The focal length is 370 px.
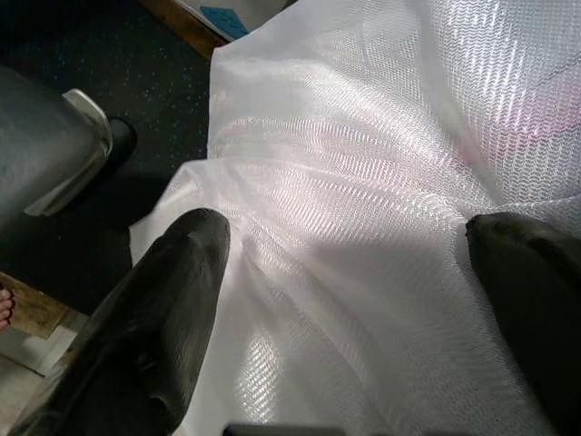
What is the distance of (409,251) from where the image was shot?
109 millimetres

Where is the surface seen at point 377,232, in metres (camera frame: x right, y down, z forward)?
(0.028, 0.006, 0.118)

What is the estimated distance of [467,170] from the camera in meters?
0.110

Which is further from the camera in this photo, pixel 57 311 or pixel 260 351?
pixel 57 311

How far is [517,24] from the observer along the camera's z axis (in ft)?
0.316

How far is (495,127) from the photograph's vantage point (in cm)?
9.9

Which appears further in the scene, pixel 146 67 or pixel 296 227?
pixel 146 67

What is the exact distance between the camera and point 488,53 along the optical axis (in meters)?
0.100

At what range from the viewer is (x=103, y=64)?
609 millimetres

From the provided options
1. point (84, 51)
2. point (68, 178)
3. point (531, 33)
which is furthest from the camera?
point (84, 51)

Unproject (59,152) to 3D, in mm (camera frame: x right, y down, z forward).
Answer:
(-139, -37, 218)

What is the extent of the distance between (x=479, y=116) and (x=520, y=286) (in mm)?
49

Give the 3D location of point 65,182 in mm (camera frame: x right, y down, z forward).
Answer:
(-147, -21, 238)

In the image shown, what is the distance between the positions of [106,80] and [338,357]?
2.157 feet

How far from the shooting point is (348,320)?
0.367 feet

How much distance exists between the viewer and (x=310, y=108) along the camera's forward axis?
0.183 metres

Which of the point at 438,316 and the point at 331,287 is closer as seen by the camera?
the point at 438,316

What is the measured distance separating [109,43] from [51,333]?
0.540 m

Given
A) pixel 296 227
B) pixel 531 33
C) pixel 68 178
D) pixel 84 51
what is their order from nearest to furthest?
pixel 531 33, pixel 296 227, pixel 68 178, pixel 84 51

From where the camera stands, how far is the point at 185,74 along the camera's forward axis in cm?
64.1

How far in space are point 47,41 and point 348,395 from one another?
0.716 meters

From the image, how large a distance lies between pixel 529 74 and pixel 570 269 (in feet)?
0.179

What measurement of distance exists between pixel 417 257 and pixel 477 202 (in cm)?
2.4
